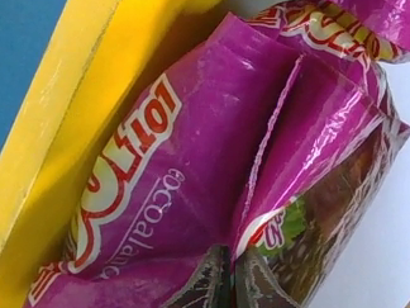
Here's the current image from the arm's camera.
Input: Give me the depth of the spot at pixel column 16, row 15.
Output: Its depth is about 29.6 cm.
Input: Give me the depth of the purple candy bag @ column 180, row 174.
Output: Its depth is about 13.0 cm.
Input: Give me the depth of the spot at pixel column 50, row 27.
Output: Its depth is about 32.2 cm.
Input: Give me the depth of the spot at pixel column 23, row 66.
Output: Its depth is about 32.3 cm.
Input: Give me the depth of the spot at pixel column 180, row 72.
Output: Its depth is about 13.3 cm.
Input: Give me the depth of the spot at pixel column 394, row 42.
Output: Its depth is about 12.0 cm.
